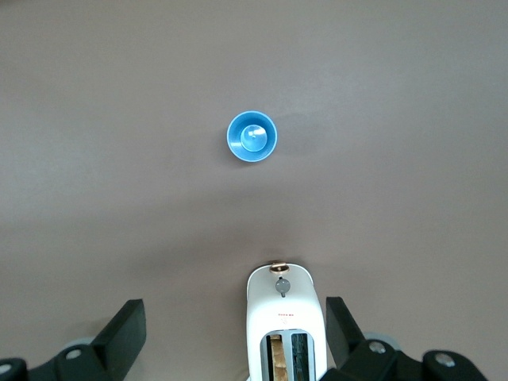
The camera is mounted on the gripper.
To land the fingertips on the toaster located at (286, 317), translate the gripper 6.3 centimetres right, 18.4 centimetres down and 31.5 centimetres forward.
